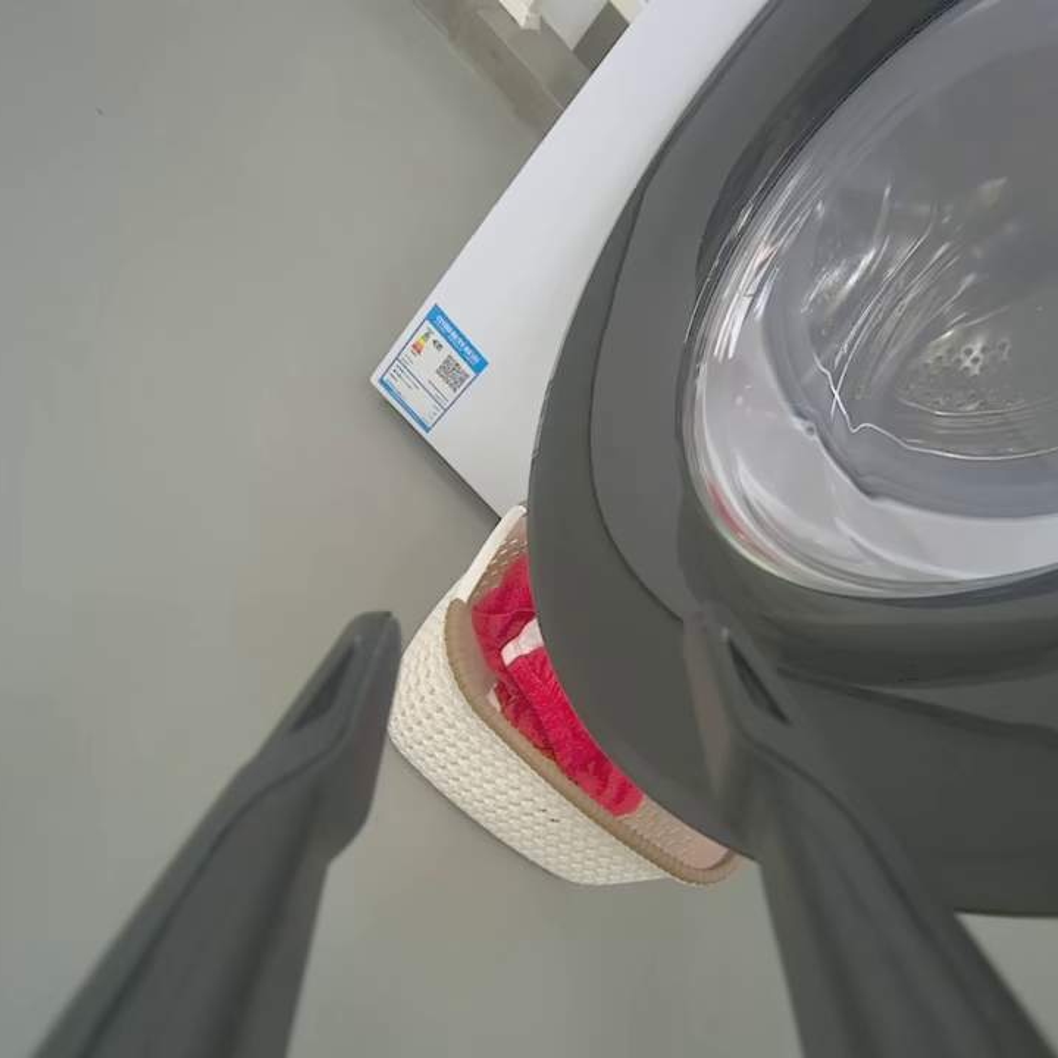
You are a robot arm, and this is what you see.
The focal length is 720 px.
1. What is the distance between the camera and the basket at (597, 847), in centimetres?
48.7 centimetres, roughly.
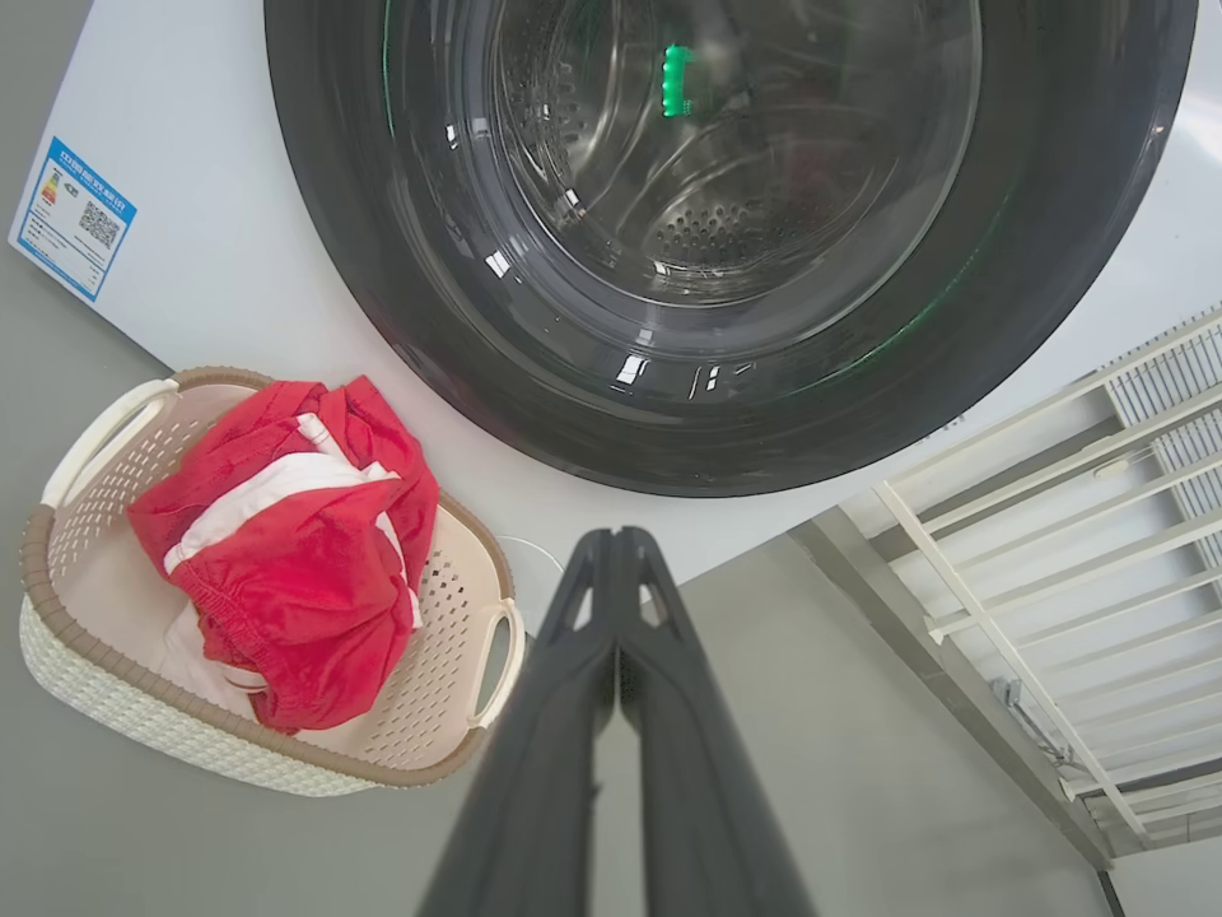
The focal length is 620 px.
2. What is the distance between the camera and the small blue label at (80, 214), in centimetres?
43.4 centimetres, roughly.
